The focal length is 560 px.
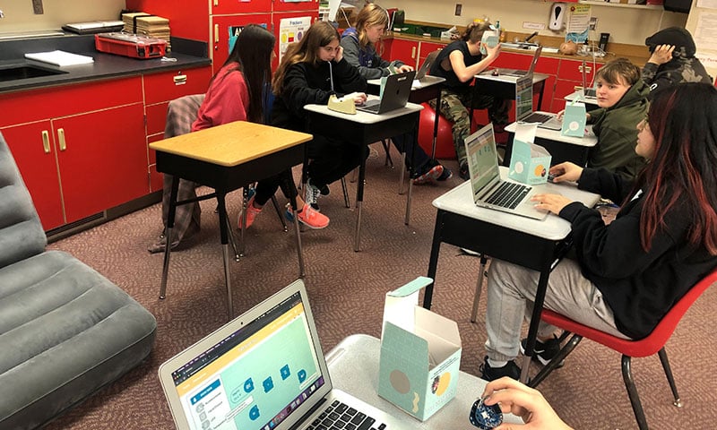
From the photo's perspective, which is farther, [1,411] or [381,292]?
[381,292]

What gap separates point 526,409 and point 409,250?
2.34 meters

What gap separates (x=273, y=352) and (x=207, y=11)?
3.31 meters

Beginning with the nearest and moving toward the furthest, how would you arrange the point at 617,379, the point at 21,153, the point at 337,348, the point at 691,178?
the point at 337,348
the point at 691,178
the point at 617,379
the point at 21,153

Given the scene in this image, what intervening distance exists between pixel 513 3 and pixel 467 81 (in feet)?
7.21

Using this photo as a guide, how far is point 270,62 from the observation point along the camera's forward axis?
300 centimetres

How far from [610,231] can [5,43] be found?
337 cm

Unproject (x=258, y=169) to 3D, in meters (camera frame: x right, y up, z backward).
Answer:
(-0.42, 0.19, -2.36)

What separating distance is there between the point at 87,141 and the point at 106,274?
2.66ft

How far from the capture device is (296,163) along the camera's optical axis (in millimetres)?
2598

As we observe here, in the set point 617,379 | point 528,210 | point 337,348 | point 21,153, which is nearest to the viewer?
point 337,348

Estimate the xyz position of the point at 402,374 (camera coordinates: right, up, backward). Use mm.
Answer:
(90, -323, -1130)

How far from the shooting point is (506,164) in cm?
303

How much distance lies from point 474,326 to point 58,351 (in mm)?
1744

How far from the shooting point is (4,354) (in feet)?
5.83

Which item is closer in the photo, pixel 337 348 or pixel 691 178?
pixel 337 348

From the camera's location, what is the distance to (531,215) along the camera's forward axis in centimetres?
192

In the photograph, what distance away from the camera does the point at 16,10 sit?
131 inches

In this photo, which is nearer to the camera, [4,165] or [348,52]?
[4,165]

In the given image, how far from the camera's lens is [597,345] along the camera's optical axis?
2.60 meters

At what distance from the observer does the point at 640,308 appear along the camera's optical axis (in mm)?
1737

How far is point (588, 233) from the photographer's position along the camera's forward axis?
1.78 meters

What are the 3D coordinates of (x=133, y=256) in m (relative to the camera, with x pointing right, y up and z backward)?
(-1.22, -0.23, -3.04)
